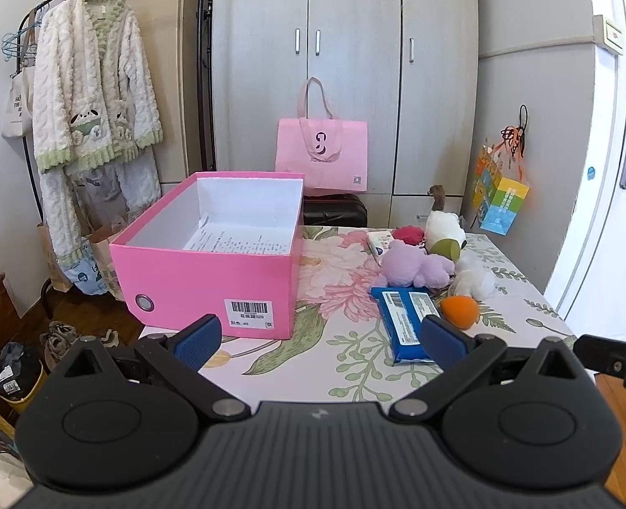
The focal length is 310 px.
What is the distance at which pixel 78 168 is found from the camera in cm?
75.4

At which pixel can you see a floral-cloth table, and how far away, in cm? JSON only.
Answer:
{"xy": [348, 346], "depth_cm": 33.1}

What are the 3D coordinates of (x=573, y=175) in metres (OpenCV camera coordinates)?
(0.678, -0.200, 0.576)

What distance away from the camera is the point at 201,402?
0.062 metres

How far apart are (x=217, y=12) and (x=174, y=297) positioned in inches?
42.50

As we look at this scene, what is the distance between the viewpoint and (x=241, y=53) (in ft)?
3.040

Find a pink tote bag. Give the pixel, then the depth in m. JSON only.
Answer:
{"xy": [321, 154], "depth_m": 1.022}

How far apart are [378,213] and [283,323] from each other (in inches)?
40.51

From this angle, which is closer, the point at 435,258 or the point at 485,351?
the point at 485,351

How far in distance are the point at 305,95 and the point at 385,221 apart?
613mm

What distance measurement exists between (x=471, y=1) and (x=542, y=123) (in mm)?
654

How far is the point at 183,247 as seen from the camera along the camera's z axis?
495 mm

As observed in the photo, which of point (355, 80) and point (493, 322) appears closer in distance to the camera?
point (493, 322)

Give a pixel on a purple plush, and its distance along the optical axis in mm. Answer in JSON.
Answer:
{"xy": [414, 267], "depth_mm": 398}

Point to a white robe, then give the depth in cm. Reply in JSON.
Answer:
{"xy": [94, 113], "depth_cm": 73.6}

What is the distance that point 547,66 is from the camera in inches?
23.19

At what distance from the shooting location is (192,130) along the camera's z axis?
1.210m

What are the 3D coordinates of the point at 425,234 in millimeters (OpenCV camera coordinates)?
(184, -32, 487)

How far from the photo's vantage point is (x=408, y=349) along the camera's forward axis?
0.304 m

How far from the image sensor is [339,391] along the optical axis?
27.7 centimetres

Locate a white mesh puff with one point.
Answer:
(475, 279)

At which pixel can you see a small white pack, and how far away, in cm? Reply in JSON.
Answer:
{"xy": [379, 240], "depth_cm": 51.4}
